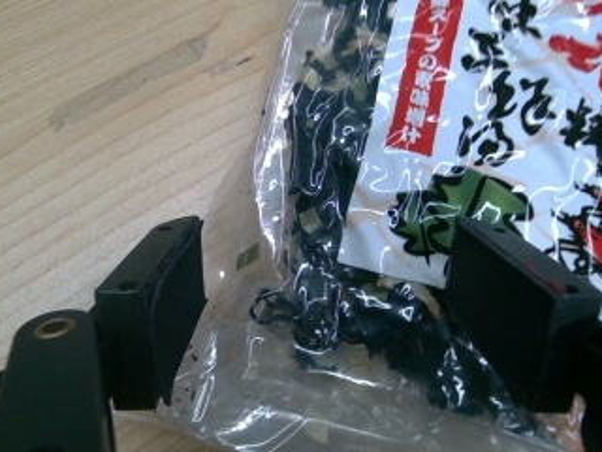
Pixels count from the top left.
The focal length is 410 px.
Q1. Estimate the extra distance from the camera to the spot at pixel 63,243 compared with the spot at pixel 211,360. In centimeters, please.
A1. 2.3 centimetres

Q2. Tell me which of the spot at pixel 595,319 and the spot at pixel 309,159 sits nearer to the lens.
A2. The spot at pixel 595,319

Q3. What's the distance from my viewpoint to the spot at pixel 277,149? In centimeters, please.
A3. 11.0 centimetres

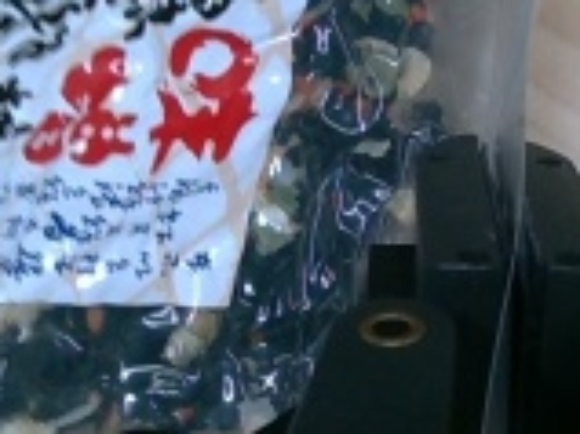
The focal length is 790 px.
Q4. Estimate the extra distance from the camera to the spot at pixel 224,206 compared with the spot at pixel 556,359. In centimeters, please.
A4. 6.6 centimetres

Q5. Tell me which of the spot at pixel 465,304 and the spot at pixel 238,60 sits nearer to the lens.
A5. The spot at pixel 465,304

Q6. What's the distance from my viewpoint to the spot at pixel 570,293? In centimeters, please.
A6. 7.6 centimetres

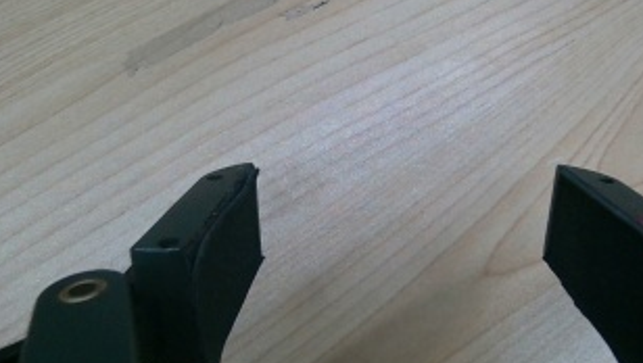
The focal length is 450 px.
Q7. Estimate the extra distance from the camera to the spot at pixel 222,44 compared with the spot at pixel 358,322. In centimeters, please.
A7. 3.6 centimetres

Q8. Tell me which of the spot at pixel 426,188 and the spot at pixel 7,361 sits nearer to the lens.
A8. The spot at pixel 7,361

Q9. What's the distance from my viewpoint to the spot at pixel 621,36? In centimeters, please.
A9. 14.9 centimetres

